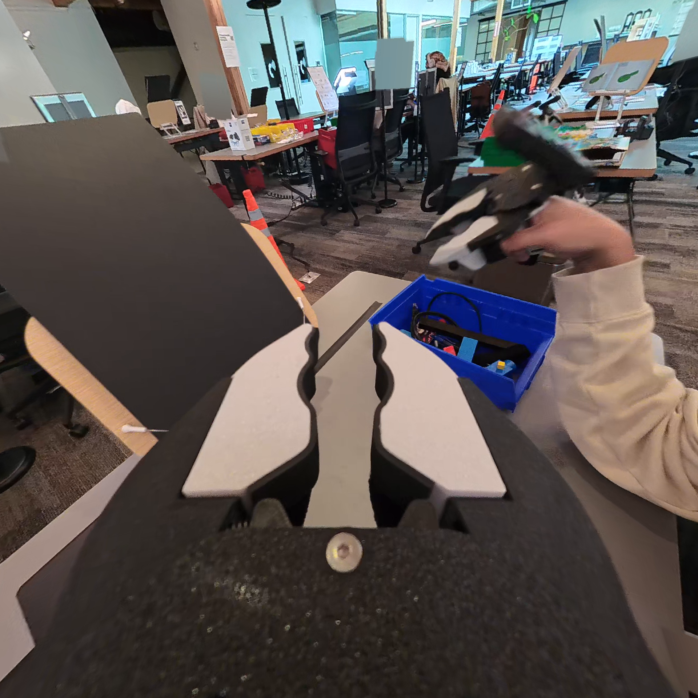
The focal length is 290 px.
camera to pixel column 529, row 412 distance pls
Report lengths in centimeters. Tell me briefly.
Pixel column 529, row 412 appears at a camera distance of 50.7 centimeters.
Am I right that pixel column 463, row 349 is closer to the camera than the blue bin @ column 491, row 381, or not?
No
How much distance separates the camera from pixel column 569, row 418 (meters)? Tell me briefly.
Looking through the camera, pixel column 569, row 418 is about 0.410 meters away.
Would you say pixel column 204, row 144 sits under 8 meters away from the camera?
Yes
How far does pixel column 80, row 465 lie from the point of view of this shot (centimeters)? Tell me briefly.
Pixel column 80, row 465 lies at roughly 132.4 centimeters from the camera.
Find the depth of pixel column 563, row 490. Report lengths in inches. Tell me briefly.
Pixel column 563, row 490 lies at roughly 2.5 inches from the camera.
